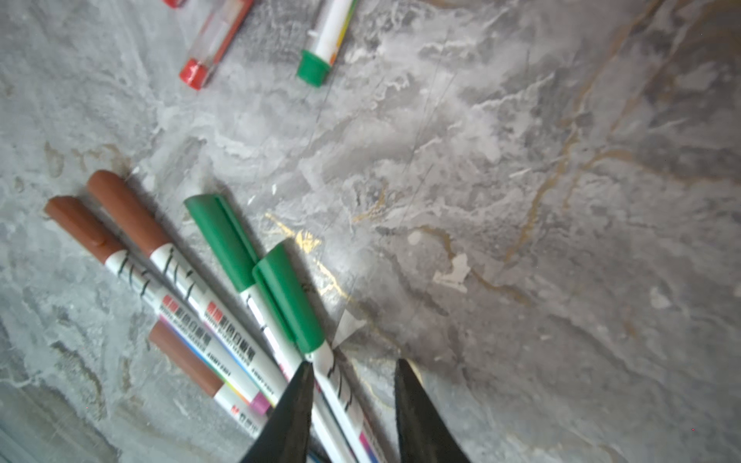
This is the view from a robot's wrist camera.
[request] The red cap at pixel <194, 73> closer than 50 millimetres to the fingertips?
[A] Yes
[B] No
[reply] B
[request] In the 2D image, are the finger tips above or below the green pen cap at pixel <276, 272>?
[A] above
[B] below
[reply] B
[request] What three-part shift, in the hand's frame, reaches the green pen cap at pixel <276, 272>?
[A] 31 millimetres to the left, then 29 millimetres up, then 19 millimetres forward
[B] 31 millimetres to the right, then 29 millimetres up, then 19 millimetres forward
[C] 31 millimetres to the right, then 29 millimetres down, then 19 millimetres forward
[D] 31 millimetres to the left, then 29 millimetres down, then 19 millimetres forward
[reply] A
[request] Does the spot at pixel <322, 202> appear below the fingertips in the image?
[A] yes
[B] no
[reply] B
